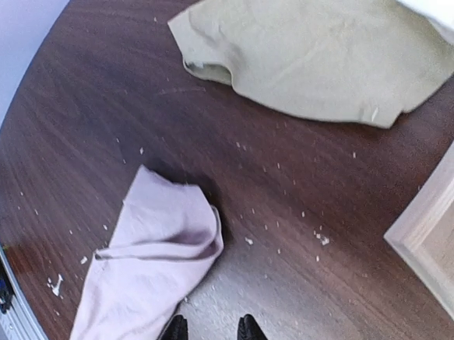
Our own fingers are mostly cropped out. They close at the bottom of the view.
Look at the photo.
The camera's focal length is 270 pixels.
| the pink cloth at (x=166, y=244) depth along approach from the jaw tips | 89 mm |
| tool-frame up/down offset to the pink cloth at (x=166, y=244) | down: 25 mm |
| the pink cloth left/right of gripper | left |
